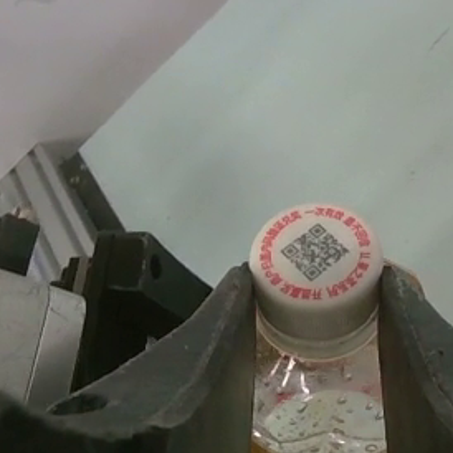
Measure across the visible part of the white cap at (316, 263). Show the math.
Real size ≈ 3.4 cm
Opposite edges: (305, 206), (335, 355)
Apparent size = √((335 − 305)² + (355 − 206)²) = 152 px
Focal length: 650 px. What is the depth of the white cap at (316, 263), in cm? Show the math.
Depth = focal length × real size / apparent size = 650 × 3.4 / 152 = 14.5 cm
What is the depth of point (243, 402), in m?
0.111
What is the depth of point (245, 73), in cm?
61.9
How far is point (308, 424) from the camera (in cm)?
16.9
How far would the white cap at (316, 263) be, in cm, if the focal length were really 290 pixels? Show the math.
Depth = focal length × real size / apparent size = 290 × 3.4 / 152 = 6.5 cm
